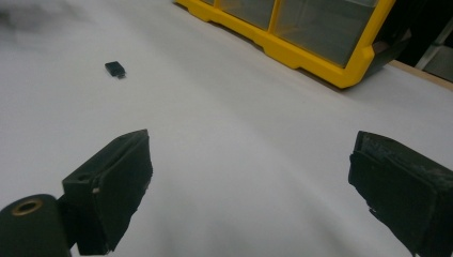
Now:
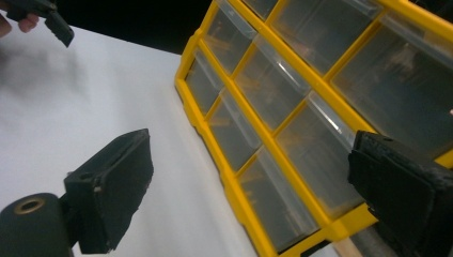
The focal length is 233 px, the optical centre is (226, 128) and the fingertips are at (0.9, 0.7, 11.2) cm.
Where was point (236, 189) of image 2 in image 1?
[275, 39]
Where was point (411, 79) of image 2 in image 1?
out of view
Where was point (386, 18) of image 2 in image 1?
out of view
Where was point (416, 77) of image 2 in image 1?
out of view
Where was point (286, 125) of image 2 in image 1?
out of view
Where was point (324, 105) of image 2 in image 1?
out of view
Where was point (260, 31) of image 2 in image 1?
out of view
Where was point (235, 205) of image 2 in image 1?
[281, 55]
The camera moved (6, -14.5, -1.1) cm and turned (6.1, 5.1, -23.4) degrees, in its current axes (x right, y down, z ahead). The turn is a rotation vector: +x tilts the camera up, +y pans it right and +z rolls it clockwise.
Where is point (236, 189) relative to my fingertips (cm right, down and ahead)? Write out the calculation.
Match in image 1: (275, 39)
Lens distortion: small
With the camera's turn undone = (275, 39) rotated by (-6.1, -5.1, 23.4) degrees = (278, 88)
Parallax in y = 88 - 189 = -101 px
Pixels from centre = 88 - 128 = -40 px
Depth = (focal length × move down - pixels from centre × move ahead) / parallax = (233 × (-14.5) - (-40) × (-1.1)) / (-101) = (-3378.5 - 44) / (-101) = -3422.5 / (-101) = 33.9 cm
Right of the camera = (x - centre x) × depth / focal length = (236 - 226) × 33.9 / 233 = 1.5 cm
Down from the camera = (y - centre y) × depth / focal length = (189 - 128) × 33.9 / 233 = 8.9 cm
From the fingertips = (right, down, depth) - fingertips = (1.5, 8.9, 33.9) - (0.9, 0.7, 11.2) = (0.6, 8.2, 22.7) cm
Between the fingers? no
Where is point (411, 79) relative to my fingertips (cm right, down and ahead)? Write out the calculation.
Match in image 1: out of view, so can't triangulate
Depth ≈ 19.7 cm
Right of the camera ≈ 15.9 cm
Down from the camera ≈ -4.1 cm
From the fingertips = (right, down, depth) - fingertips = (15.9, -4.1, 19.7) - (0.9, 0.7, 11.2) = (15.0, -4.8, 8.5) cm
Between the fingers? no
